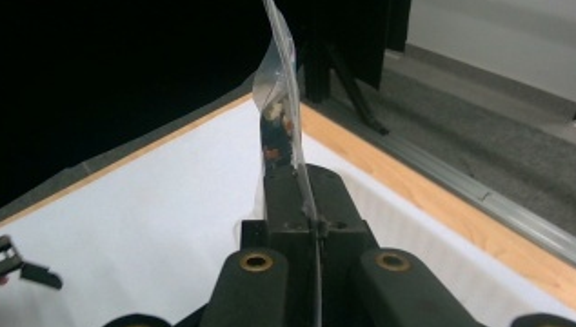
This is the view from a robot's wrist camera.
[request] Point <420, 20> nearer to the lens than point <151, 166>?
[reply] No.
[request] Point <82, 122> nearer to the lens than point <191, 146>?
[reply] No.
[request] Point <39, 168> nearer to the lens than point <504, 102>?
[reply] Yes.
[request] Depth reading at point <435, 40>?
[reply] Around 186.1 cm.
